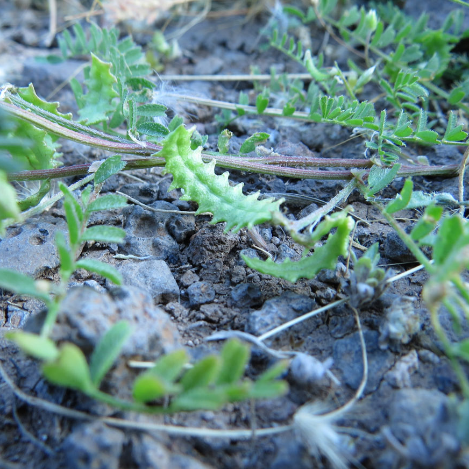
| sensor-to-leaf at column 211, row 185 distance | 0.16 m |
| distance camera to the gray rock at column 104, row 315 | 0.12 m |
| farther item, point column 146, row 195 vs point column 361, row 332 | point column 146, row 195 |
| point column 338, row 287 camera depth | 0.16 m |
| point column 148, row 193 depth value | 0.19 m |
